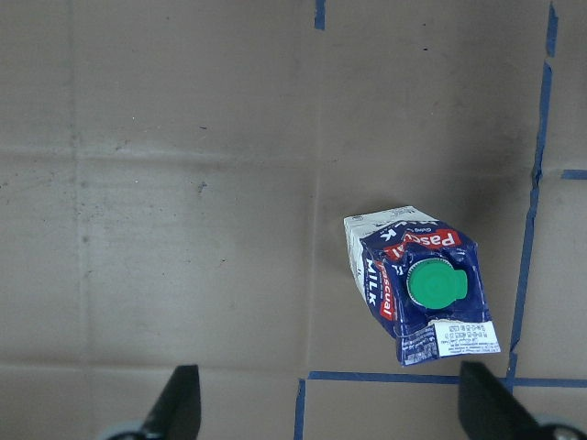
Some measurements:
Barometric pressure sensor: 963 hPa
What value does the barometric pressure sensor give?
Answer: The barometric pressure sensor reads 963 hPa.
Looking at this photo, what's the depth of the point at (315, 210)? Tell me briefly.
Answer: About 0.456 meters.
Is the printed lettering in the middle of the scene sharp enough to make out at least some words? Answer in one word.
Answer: Yes
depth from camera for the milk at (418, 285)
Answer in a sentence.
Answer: It's about 0.272 meters away.
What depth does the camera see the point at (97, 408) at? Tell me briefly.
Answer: About 0.489 meters.
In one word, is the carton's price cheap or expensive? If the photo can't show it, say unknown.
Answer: Unknown
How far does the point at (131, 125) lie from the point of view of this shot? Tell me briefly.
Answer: Estimated at 0.442 meters.
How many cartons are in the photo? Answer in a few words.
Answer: Just one carton.
